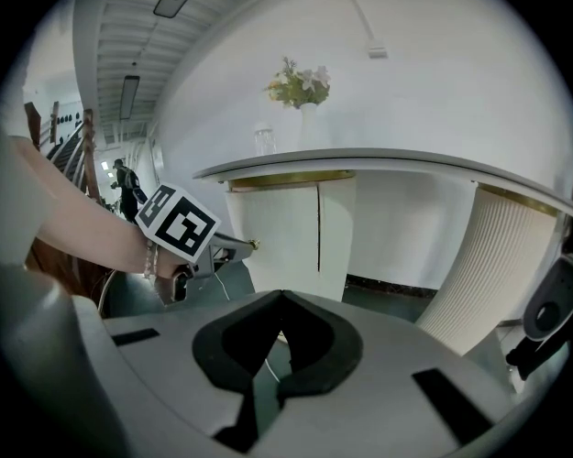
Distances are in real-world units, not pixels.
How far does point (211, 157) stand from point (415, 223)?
1.605 meters

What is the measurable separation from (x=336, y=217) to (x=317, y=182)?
0.329 ft

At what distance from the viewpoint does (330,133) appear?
59.1 cm

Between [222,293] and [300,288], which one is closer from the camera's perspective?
[300,288]

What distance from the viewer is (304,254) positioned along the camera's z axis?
32.5cm

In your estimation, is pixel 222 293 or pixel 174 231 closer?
pixel 174 231

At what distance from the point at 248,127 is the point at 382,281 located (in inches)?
53.22

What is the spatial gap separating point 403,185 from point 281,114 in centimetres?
75.6

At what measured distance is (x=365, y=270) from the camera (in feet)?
2.608

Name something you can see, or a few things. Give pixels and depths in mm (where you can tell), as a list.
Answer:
- glass (263, 138)
- drawer (287, 233): 302 mm

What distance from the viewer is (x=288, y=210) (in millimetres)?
280

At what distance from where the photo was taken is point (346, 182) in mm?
297

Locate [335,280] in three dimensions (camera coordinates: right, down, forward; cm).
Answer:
(15.7, 16.9, 42.4)

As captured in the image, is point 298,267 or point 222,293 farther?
point 222,293

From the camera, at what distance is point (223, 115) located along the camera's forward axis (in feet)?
2.849

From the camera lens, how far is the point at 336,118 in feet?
1.786

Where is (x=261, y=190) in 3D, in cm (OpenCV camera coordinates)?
(-5.1, -8.0, 27.6)

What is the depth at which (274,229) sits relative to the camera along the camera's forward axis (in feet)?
0.994
